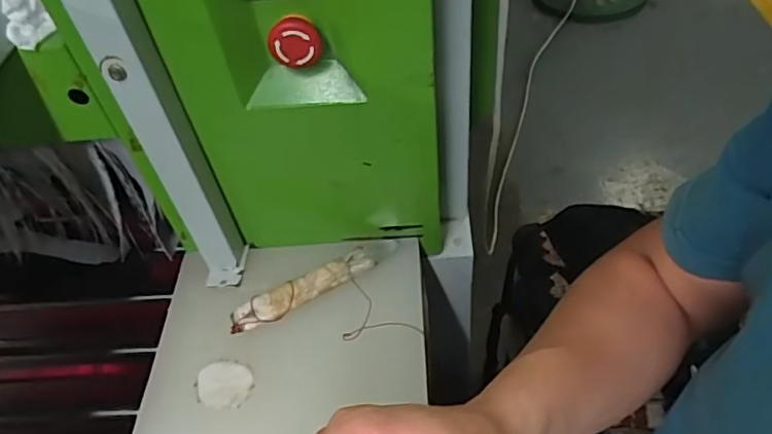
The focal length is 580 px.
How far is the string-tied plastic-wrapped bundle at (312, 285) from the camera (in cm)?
53.2
